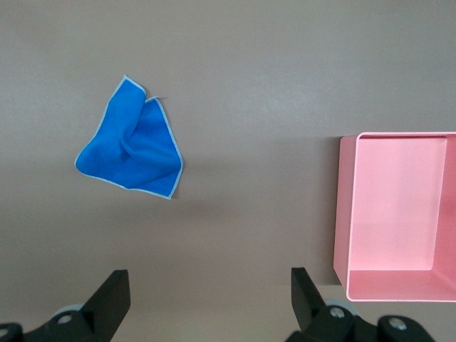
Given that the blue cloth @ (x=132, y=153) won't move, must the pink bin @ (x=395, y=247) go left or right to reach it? left
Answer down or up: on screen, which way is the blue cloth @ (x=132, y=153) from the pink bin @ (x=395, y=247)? up
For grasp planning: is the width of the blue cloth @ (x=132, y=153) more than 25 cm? no
